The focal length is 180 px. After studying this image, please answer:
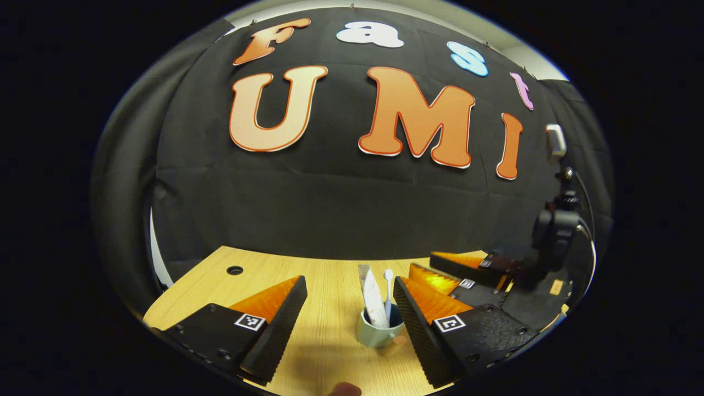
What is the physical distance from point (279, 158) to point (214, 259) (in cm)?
43.8

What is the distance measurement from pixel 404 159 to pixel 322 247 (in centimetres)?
40.4

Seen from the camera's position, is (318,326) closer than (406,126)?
Yes

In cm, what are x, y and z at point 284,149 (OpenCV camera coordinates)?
(-19.4, -16.6, 45.9)

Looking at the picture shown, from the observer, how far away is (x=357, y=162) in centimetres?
48.4

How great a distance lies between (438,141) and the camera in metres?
0.482

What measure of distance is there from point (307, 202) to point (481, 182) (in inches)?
24.43

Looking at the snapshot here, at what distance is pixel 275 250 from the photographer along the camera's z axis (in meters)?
0.541

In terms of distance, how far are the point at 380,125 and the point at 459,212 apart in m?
0.431

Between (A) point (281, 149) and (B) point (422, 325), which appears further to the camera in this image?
(A) point (281, 149)

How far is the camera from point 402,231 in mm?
550

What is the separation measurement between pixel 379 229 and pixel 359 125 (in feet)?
1.186

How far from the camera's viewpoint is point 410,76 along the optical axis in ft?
1.372

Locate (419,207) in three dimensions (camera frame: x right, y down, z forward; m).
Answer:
(0.215, 0.022, 0.531)

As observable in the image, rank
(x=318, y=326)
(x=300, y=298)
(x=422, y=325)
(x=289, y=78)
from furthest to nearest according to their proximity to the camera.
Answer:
(x=289, y=78) > (x=318, y=326) > (x=300, y=298) > (x=422, y=325)

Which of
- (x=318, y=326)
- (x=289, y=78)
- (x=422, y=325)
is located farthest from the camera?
(x=289, y=78)

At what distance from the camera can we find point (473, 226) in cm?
57.1

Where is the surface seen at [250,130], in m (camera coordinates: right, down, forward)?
(-0.307, -0.244, 0.430)

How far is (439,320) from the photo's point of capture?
6.3 cm

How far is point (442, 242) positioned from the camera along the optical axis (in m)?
0.574

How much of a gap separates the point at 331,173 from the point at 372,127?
0.623 ft

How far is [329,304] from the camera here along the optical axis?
35.4 centimetres
